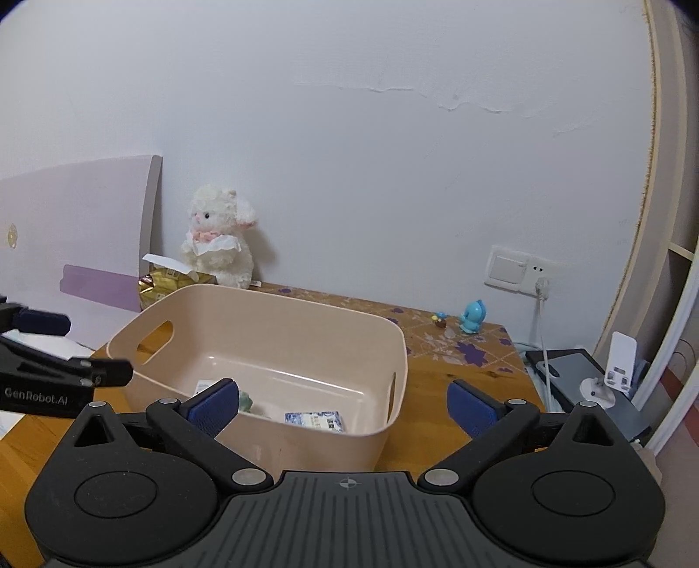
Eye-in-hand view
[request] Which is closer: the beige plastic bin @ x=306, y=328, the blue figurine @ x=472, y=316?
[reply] The beige plastic bin.
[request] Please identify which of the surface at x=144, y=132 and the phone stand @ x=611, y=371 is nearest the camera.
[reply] The phone stand @ x=611, y=371 is nearer.
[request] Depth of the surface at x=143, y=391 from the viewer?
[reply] It's roughly 24.5 cm from the lens.
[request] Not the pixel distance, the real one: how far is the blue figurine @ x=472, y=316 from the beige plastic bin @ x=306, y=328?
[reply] It comes to 37.0 cm.
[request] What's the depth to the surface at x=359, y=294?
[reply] Somewhere near 72.7 cm.
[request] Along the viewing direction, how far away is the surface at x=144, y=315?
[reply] It's roughly 32.9 cm from the lens.
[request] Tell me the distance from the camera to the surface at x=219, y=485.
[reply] 5.6 cm or so.
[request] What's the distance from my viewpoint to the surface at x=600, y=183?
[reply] Approximately 53.0 cm.
